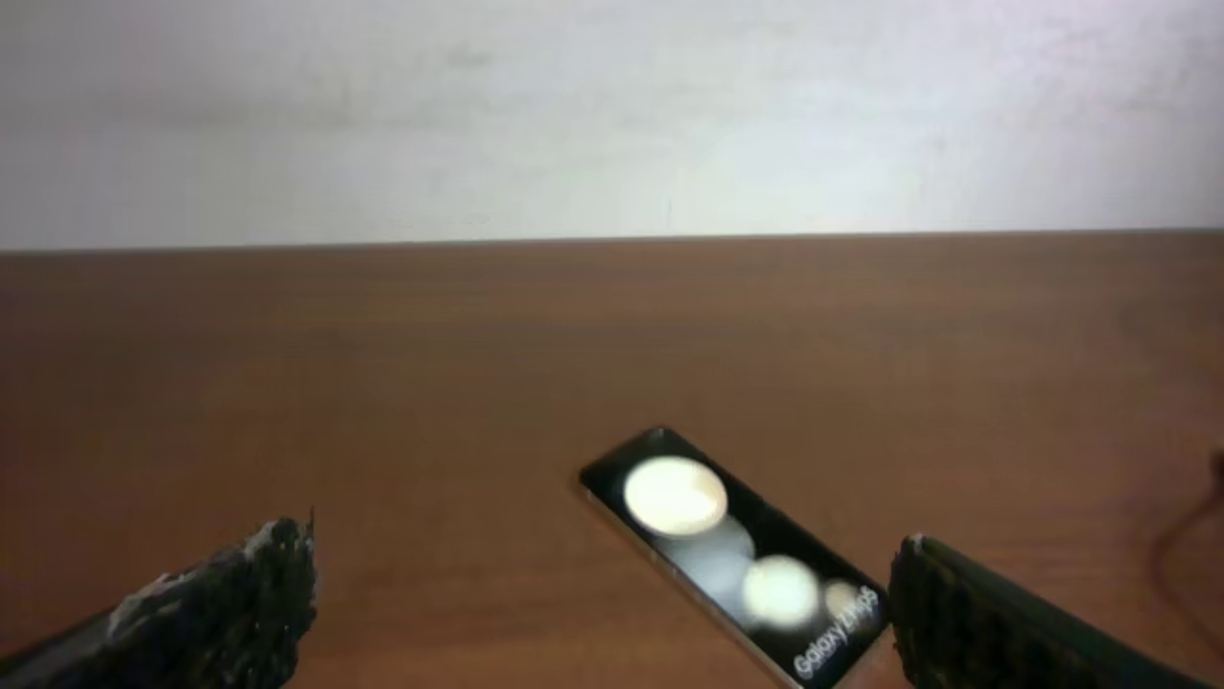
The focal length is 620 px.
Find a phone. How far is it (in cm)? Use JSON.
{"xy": [792, 600], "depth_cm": 29.4}
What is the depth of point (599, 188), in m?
0.607
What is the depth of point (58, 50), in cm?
49.7
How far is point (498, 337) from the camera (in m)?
0.482
